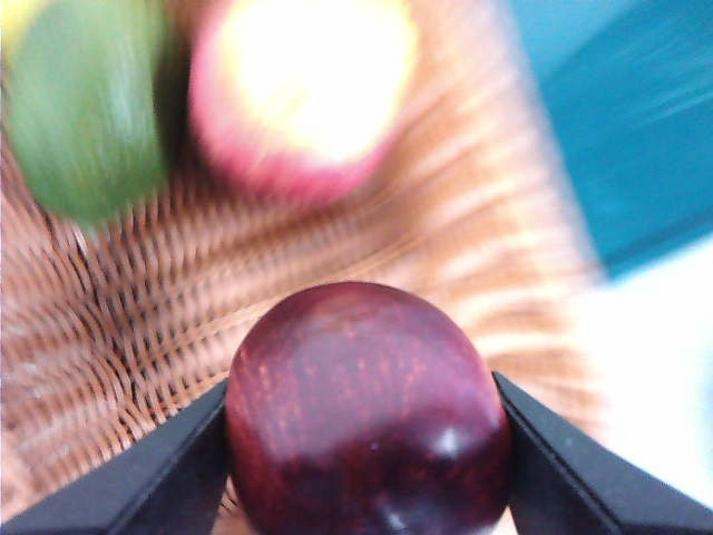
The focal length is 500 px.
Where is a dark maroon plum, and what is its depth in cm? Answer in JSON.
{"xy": [368, 424], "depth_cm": 9.2}
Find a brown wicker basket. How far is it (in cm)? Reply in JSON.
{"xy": [127, 317], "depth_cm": 19.7}
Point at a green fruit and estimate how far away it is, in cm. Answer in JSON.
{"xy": [97, 80], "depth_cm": 15.0}
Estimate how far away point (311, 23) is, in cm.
14.2
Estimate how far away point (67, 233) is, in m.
0.19
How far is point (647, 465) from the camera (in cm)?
23.7
